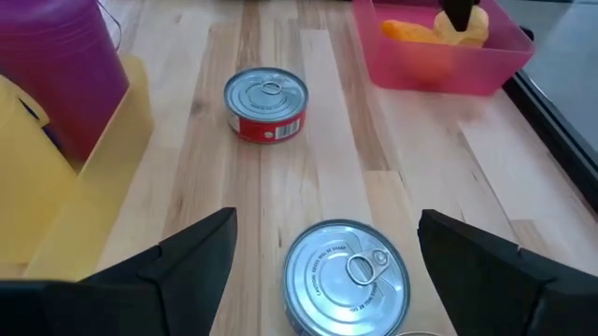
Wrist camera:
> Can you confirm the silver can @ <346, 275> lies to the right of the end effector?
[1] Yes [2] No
1
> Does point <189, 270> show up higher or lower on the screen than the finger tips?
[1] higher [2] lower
2
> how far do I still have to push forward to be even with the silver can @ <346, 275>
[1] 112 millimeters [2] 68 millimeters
2
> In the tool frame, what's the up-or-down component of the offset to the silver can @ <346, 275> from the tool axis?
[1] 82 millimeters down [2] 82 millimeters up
1
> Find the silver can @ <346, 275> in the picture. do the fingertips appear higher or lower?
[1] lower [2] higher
2
